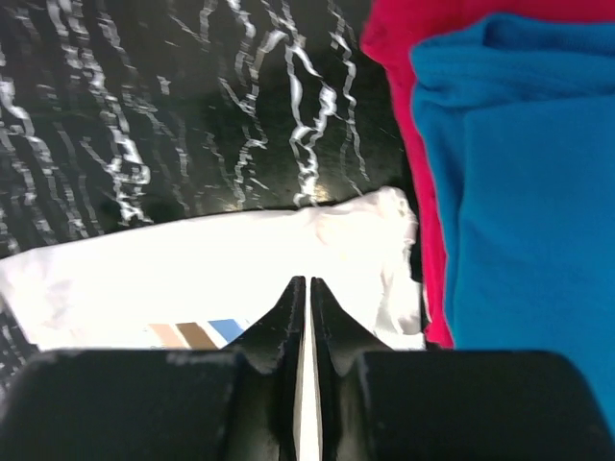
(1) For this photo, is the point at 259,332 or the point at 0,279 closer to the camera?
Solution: point at 259,332
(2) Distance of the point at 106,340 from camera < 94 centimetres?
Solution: yes
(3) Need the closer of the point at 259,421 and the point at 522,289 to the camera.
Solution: point at 259,421
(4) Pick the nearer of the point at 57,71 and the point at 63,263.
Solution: point at 57,71
